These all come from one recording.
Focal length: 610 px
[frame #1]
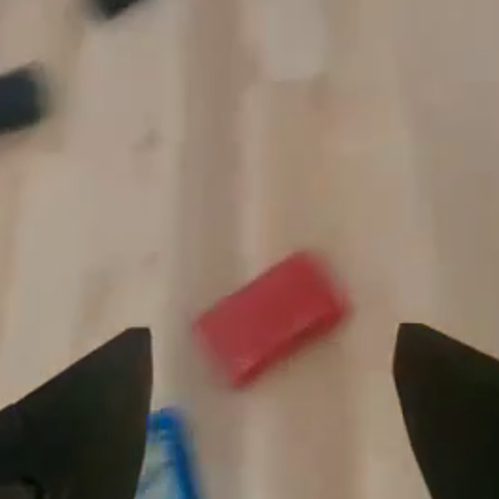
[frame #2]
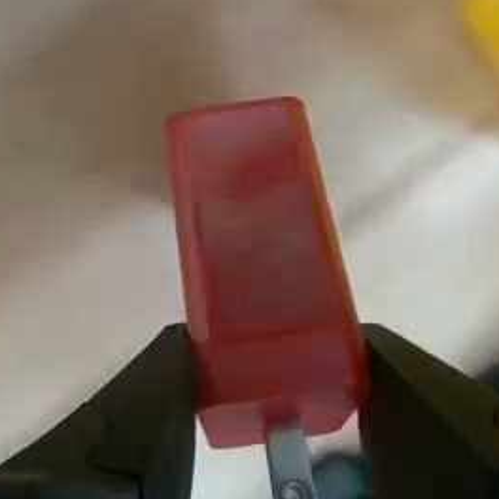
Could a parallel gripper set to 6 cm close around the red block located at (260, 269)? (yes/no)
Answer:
yes
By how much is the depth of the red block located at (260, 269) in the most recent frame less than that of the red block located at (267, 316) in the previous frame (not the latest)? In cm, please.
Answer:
17.5 cm
